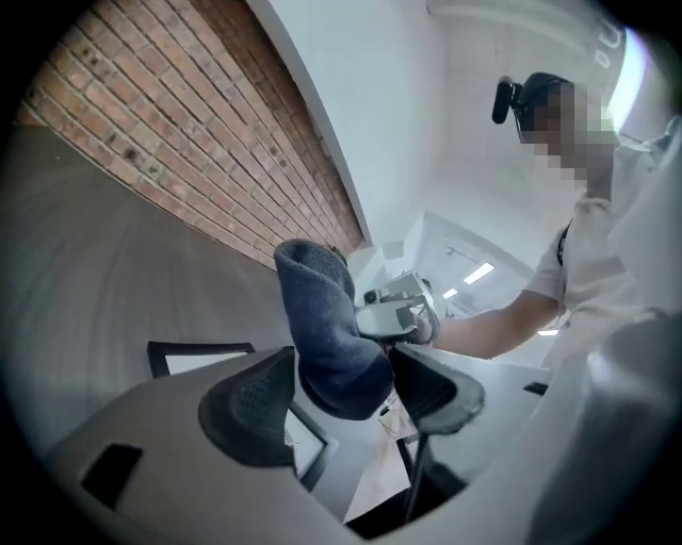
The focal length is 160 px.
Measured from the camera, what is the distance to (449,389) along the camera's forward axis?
57 millimetres

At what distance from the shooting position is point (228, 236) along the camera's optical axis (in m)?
0.61

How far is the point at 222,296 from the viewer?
300 mm

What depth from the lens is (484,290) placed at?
3.34 m

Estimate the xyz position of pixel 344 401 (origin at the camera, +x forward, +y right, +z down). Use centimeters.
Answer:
(9.4, 0.1, 9.3)

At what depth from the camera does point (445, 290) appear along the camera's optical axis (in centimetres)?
479.9

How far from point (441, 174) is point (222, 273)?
236.9cm

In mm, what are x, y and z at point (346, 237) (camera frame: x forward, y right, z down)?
(1360, 27, -274)

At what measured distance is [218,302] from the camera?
10.72 inches

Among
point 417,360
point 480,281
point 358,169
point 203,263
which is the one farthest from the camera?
point 480,281

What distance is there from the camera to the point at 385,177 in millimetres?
1041

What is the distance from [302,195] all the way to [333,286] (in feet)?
2.73

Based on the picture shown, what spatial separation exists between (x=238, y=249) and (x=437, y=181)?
214.2 centimetres

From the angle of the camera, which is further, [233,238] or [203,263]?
[233,238]

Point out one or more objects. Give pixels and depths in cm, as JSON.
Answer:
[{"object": "cloth", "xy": [325, 336], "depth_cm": 9.6}]

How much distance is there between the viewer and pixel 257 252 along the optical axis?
769 millimetres

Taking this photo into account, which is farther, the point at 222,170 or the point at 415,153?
the point at 415,153

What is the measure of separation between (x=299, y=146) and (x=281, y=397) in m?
0.86
